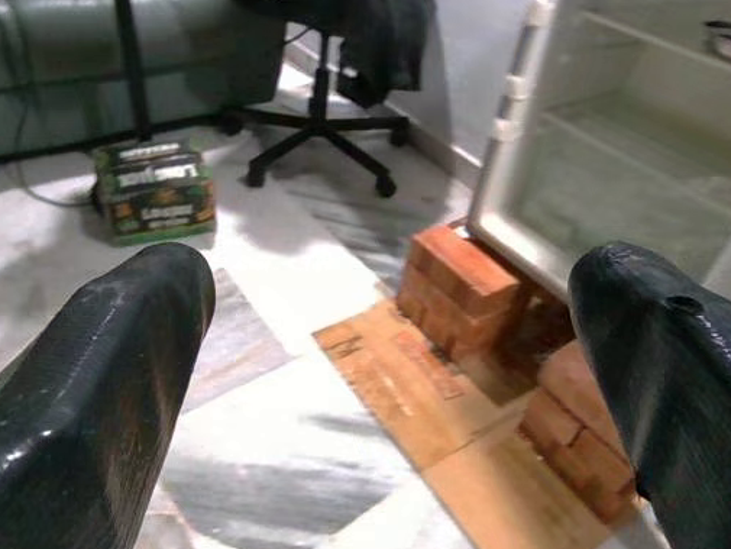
For this image, determine the depth of point (265, 406). Use mm. Answer in a sentence.
It's 1034mm away.
Give the depth of point (511, 442) relative to the camera. Use mm. Tell me briefly.
About 1039mm.
Is point (474, 517) more distant from the camera than 1500mm? (Y/N)
N
Which of point (307, 475) and point (32, 255) is at the greater distance from the camera? Answer in a sentence.
I think point (32, 255).
What's the camera depth reading for point (568, 68), in mm? Tell me briefly.
About 994mm from the camera.
Point (265, 406) to point (307, 475), how far, in mm? Tell me briefly.
Just about 150mm.
